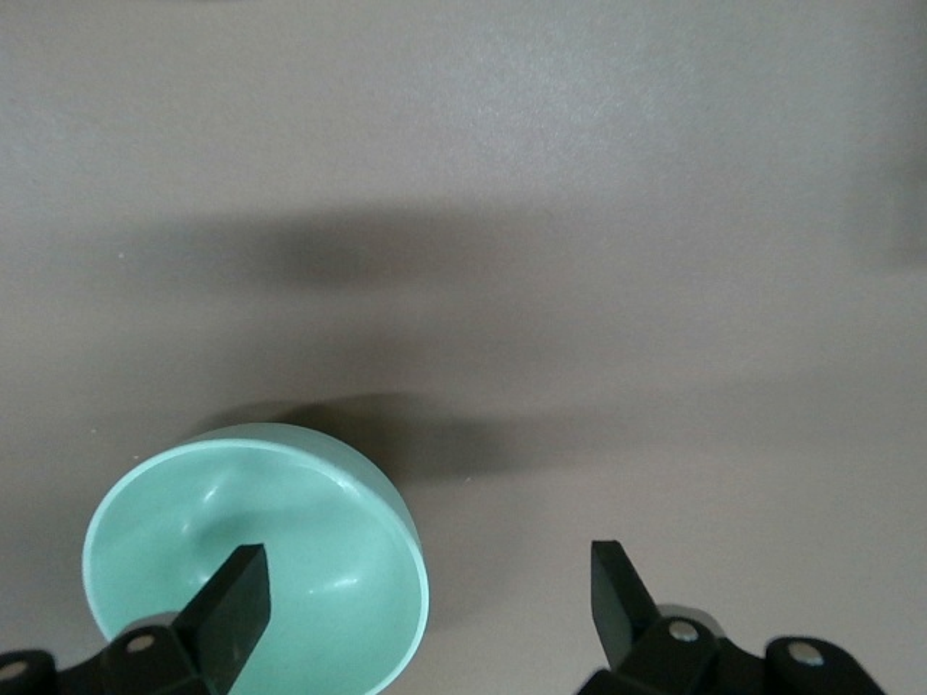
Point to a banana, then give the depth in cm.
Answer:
This image doesn't seem to have a banana in it.
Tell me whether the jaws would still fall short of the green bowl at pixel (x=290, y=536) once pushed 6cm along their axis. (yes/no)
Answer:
Yes.
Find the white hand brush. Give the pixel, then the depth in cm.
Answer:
I can't spot any white hand brush.
